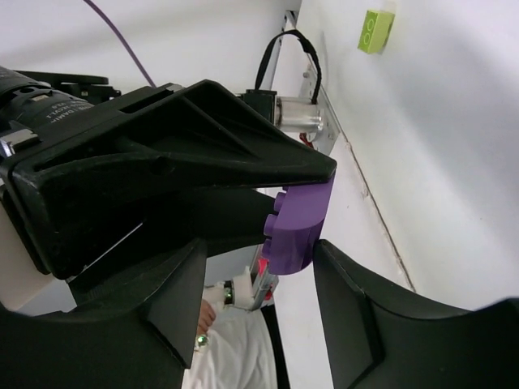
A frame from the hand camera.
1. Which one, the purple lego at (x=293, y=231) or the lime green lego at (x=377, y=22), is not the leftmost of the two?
the lime green lego
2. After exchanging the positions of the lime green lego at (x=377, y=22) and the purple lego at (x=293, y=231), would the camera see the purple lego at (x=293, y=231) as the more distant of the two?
yes
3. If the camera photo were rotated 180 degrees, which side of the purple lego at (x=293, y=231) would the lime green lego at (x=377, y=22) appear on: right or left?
left
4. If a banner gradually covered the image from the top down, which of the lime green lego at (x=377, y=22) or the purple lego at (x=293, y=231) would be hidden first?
the lime green lego
